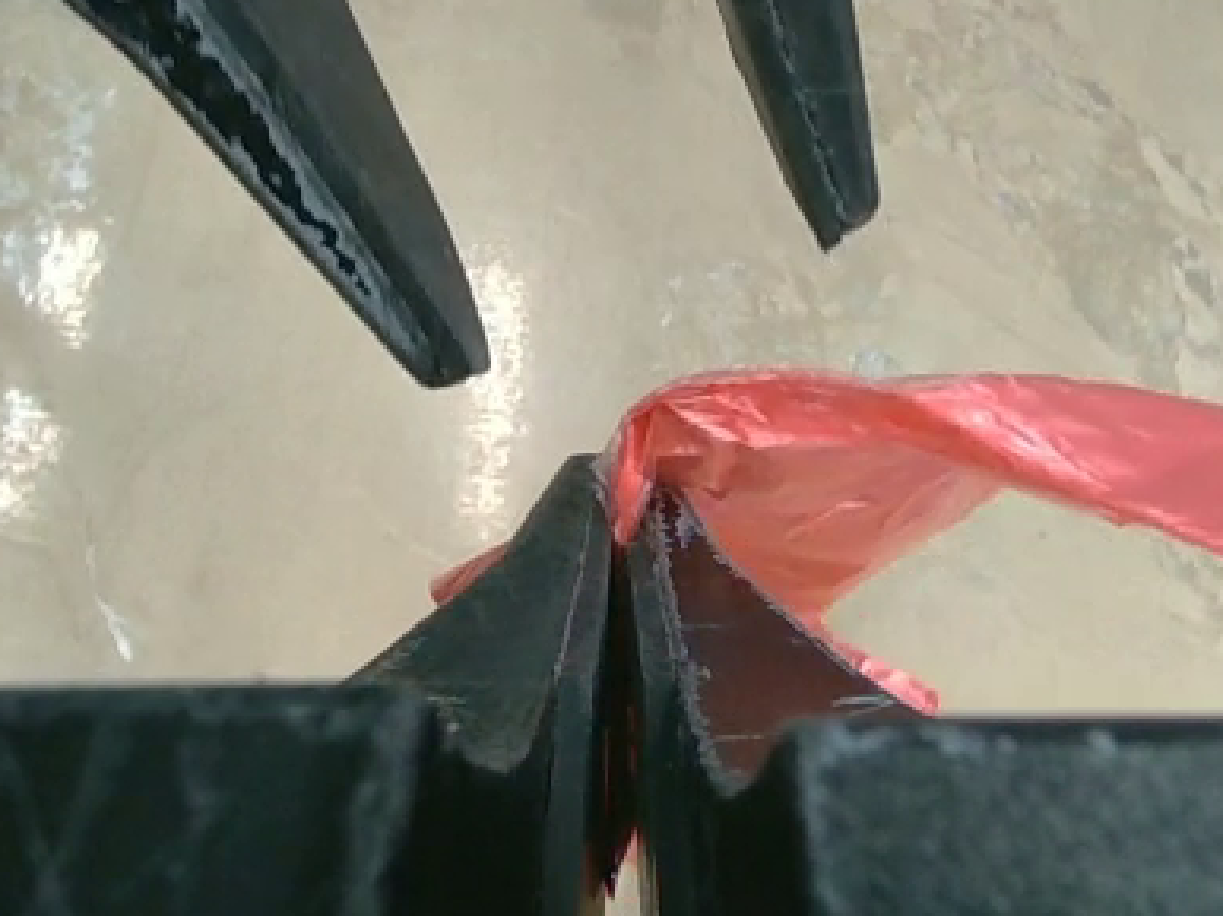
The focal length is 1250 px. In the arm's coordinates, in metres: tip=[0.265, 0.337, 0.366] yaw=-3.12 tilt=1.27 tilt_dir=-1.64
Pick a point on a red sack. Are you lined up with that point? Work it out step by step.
Red sack: pixel (819, 473)
Going straight down, the gripper lands at: (618, 482)
Gap right in the picture ≈ 0.016 m
Gap up in the picture ≈ -0.004 m
Picture right, in the arm's axes = (cos(yaw), sin(yaw)) = (cos(-3.12), sin(-3.12)) = (-1.000, -0.022)
Picture up, in the arm's axes = (-sin(yaw), cos(yaw)) = (0.022, -1.000)
Move = gap right × picture right + gap up × picture up = 0.016 × (-1.000, -0.022) + (-0.004) × (0.022, -1.000) = (-0.016, 0.004) m
Target = tip + move = (0.265, 0.337) + (-0.016, 0.004) = (0.249, 0.341) m
Length of the move = √((-0.016)² + 0.004²) = 0.016 m
Lined up (within 0.02 m)? 0.016 < 0.02, so yes
